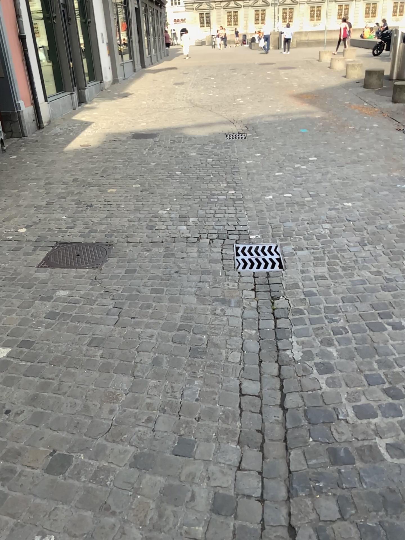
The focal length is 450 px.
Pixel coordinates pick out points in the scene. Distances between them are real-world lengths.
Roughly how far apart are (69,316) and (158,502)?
146cm

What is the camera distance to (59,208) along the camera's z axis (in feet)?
15.4

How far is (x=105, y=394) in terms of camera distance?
220cm

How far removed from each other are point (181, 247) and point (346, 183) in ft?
7.39

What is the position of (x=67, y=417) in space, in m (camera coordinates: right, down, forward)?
(-0.62, 0.71, 2.06)

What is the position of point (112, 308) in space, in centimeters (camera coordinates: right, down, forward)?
(-59, 29, 293)

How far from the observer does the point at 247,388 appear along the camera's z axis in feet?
7.34

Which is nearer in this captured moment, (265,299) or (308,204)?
(265,299)

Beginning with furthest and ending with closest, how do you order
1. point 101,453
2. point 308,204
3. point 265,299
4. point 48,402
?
1. point 308,204
2. point 265,299
3. point 48,402
4. point 101,453

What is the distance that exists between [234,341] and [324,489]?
101 centimetres

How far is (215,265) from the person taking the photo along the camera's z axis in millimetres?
3465

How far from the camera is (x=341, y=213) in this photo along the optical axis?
426 cm

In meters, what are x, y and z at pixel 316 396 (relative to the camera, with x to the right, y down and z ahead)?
(0.55, 0.63, 2.14)

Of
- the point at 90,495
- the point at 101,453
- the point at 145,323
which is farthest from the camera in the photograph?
the point at 145,323

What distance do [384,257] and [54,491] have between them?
2.71 m

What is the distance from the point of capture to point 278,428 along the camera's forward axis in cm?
199

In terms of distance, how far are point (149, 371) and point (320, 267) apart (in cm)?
161

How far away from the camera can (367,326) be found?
260 cm

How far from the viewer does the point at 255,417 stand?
2.05m

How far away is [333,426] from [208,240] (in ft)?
7.22

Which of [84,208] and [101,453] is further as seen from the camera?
[84,208]

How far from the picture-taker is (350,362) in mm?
2332
